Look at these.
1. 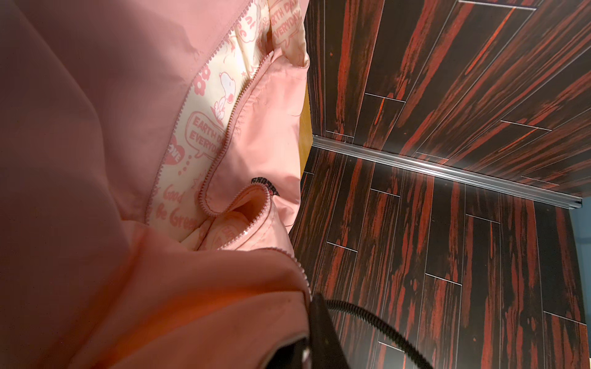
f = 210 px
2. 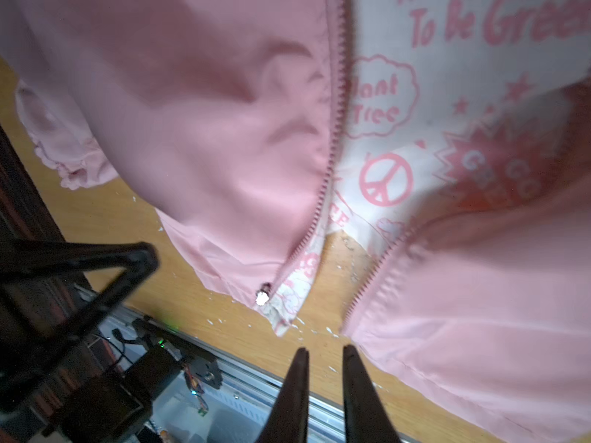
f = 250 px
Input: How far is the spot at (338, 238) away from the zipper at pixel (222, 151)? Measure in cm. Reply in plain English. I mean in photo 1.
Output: 57.7cm or so.
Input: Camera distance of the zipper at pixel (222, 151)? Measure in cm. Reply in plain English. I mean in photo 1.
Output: I'd say 24.9cm.
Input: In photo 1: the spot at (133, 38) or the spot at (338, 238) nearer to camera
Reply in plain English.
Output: The spot at (133, 38).
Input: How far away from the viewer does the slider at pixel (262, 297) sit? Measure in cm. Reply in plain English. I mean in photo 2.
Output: About 24.5cm from the camera.
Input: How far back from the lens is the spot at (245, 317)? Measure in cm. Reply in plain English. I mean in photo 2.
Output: The camera is 31.1cm from the spot at (245, 317).
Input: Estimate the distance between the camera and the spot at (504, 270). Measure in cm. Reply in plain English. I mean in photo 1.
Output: Somewhere near 67.0cm.
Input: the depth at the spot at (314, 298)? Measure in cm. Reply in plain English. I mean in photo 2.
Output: Its depth is about 23.6cm.
